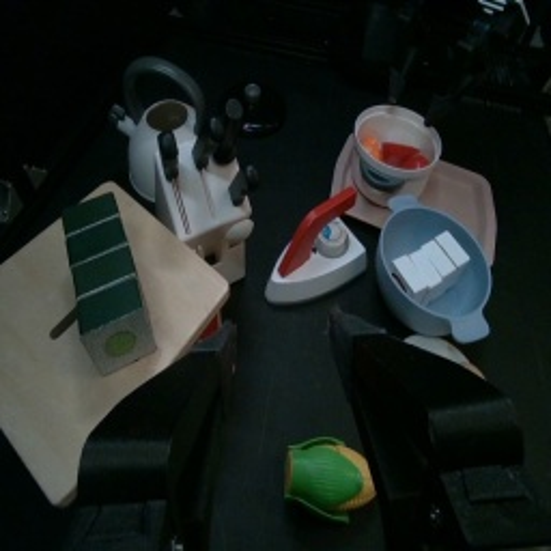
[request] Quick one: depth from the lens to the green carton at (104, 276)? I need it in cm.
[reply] Roughly 26.1 cm.
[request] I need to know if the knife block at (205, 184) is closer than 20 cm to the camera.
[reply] No.
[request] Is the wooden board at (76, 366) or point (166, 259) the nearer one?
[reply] The wooden board at (76, 366).
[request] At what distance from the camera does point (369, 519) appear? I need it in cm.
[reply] Roughly 30.7 cm.
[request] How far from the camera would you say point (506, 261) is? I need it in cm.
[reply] Roughly 46.9 cm.
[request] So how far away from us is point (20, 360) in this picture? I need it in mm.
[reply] Roughly 263 mm.
